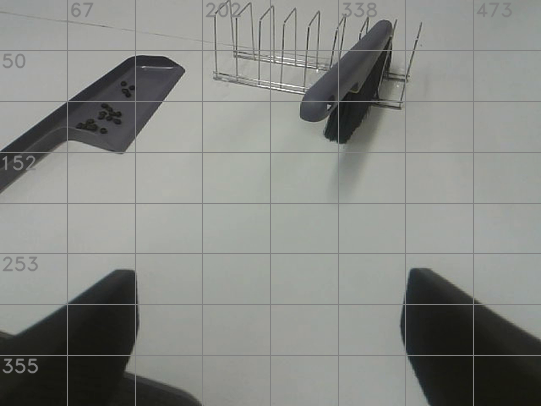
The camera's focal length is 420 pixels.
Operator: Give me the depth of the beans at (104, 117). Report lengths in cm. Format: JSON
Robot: {"estimate_cm": 59.5}
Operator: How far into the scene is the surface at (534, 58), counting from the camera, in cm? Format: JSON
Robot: {"estimate_cm": 72.6}
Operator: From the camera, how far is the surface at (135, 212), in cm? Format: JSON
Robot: {"estimate_cm": 47.5}
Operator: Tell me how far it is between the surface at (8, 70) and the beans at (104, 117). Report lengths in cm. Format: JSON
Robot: {"estimate_cm": 21.8}
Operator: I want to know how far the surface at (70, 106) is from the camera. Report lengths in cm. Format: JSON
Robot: {"estimate_cm": 60.1}
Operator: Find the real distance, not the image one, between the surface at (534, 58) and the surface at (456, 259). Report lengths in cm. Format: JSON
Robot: {"estimate_cm": 48.7}
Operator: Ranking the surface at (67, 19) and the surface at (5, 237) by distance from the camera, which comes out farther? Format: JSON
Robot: {"estimate": "surface at (67, 19)"}
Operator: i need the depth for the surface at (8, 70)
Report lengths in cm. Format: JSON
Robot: {"estimate_cm": 67.6}
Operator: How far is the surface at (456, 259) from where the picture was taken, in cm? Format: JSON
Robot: {"estimate_cm": 43.6}
